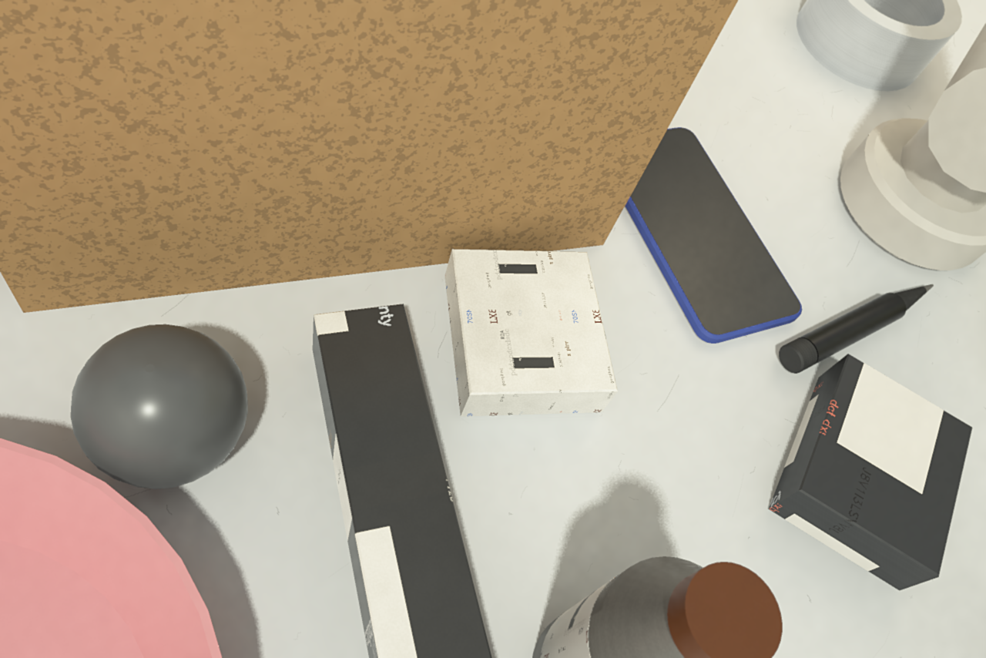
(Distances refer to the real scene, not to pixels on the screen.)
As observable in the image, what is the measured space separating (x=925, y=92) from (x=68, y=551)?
2.092 ft

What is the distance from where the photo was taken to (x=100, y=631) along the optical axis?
11.98 inches

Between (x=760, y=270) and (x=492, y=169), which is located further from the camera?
(x=760, y=270)

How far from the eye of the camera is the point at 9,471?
0.30 m

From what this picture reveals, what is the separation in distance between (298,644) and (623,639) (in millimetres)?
143

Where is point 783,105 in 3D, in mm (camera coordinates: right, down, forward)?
(206, -159, 561)

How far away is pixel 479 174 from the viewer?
37.1 cm

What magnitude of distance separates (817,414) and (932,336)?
0.13 m

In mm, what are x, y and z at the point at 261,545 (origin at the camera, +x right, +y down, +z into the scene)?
(-99, 92, 336)

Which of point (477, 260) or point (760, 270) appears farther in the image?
point (760, 270)

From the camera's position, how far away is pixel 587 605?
0.933 feet

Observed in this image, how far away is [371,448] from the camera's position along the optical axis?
0.33 m

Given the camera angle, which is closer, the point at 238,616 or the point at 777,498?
the point at 238,616

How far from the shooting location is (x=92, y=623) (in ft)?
1.00

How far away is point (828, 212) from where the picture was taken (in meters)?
0.52

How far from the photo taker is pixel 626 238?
0.47 meters

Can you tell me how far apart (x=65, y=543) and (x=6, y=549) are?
2.6 cm

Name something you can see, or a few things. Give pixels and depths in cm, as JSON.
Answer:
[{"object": "marker", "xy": [847, 329], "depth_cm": 44.4}]
